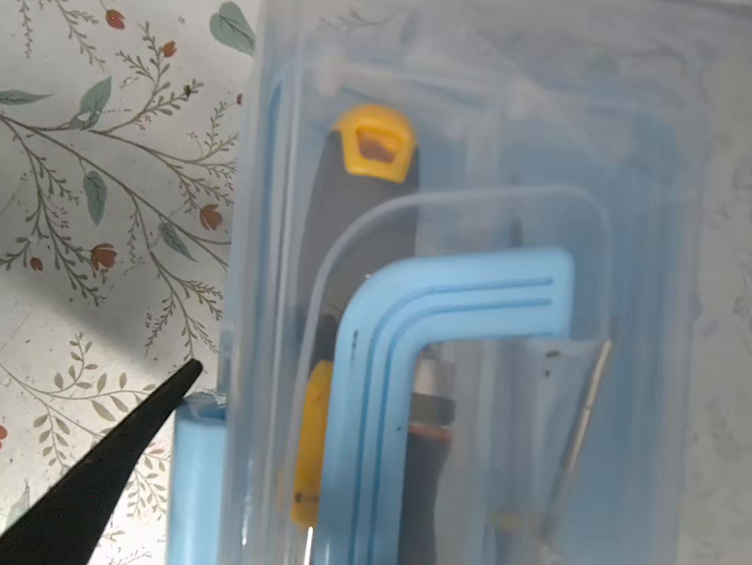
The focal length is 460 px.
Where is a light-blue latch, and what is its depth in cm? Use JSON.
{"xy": [194, 485], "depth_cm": 11.3}
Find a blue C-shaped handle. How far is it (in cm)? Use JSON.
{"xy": [401, 315], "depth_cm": 10.2}
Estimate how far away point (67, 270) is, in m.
0.216
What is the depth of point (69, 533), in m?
0.096
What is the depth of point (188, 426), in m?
0.113
